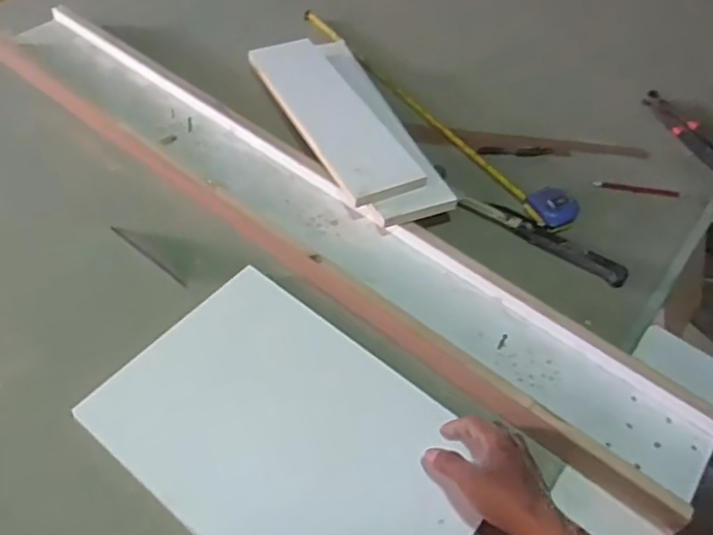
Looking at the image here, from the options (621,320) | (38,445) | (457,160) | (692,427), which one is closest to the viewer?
(38,445)

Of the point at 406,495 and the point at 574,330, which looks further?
the point at 574,330

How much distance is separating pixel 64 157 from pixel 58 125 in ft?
0.23

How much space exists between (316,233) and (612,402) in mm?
417

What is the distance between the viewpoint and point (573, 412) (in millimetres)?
767

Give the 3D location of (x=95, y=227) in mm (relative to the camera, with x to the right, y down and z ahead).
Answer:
(-341, -52, 838)

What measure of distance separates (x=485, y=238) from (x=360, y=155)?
0.22m

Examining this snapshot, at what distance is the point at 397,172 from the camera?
35.42 inches

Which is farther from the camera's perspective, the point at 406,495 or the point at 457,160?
the point at 457,160

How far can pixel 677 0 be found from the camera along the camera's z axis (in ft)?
5.21

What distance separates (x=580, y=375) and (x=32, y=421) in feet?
2.00

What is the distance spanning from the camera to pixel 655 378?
787mm

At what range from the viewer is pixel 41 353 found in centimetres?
69.0

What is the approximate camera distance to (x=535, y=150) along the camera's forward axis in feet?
3.68

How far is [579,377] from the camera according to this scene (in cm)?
78.1

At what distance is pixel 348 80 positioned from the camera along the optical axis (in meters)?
1.04

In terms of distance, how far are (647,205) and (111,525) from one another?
85.9 cm

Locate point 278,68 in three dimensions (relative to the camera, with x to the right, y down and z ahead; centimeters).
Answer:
(-12.6, -32.2, 103.2)

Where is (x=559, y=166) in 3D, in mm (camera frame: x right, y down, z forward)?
(323, -161, 1037)

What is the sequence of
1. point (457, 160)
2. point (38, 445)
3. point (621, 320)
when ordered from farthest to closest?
point (457, 160)
point (621, 320)
point (38, 445)

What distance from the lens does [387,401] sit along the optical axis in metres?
0.73

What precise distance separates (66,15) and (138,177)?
449mm

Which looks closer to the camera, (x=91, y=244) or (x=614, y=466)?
(x=614, y=466)
